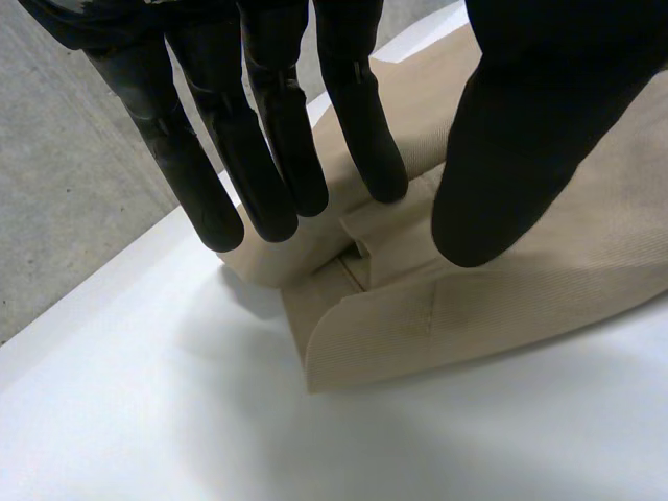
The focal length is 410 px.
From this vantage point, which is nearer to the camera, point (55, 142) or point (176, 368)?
point (176, 368)

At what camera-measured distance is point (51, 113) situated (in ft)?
1.458

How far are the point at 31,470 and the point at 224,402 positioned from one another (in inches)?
4.41

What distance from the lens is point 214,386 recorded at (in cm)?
16.9

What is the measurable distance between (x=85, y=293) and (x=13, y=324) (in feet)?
0.302

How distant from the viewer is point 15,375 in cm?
31.9

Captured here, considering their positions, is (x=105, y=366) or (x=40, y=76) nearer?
(x=105, y=366)

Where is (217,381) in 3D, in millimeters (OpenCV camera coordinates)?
(-49, 53, 171)

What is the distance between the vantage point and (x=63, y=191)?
45.4cm

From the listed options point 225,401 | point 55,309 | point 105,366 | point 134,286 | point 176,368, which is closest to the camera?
point 225,401

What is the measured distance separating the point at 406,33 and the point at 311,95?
232 mm

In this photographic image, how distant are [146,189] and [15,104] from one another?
0.151 meters

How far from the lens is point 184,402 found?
0.170 metres

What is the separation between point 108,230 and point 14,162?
0.112m

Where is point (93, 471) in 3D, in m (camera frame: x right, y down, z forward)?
(-0.097, 0.088, 0.164)

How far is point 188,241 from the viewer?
0.369 metres

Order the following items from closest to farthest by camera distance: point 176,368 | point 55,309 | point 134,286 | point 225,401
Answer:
point 225,401 < point 176,368 < point 134,286 < point 55,309

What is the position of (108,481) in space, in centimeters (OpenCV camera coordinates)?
(-8.6, 8.7, 15.4)

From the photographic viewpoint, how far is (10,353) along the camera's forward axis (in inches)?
14.97

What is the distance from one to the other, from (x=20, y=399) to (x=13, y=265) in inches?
8.69

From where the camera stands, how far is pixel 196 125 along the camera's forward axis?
55.0 cm

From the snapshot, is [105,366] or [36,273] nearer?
[105,366]

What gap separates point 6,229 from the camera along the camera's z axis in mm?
423
